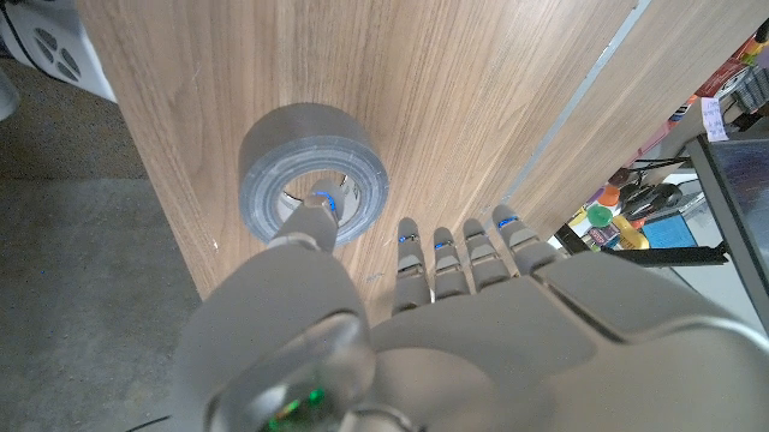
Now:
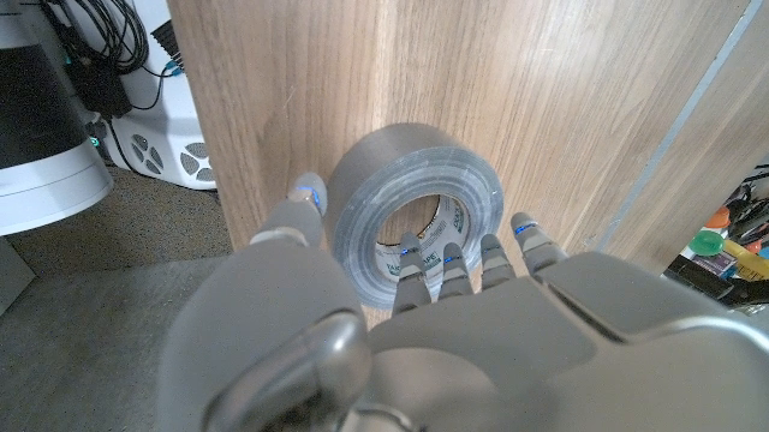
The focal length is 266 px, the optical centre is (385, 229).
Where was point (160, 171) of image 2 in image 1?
[77, 78]
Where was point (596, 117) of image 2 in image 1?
[485, 113]
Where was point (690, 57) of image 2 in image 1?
[564, 73]
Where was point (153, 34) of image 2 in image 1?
out of view
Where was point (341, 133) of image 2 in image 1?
[250, 106]
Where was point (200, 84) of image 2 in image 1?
[105, 51]
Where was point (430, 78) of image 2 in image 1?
[331, 68]
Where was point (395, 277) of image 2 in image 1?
hidden
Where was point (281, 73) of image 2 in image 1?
[187, 51]
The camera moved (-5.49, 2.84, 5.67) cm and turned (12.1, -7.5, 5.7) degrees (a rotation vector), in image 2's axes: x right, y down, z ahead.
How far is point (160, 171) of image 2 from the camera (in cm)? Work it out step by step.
In image 1: (77, 78)
Lens distortion: small, but non-square pixels can throw off triangulation
Depth ≈ 62.2 cm
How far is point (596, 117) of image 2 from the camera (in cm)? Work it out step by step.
In image 1: (485, 113)
Lens distortion: small, but non-square pixels can throw off triangulation
Depth ≈ 25.5 cm
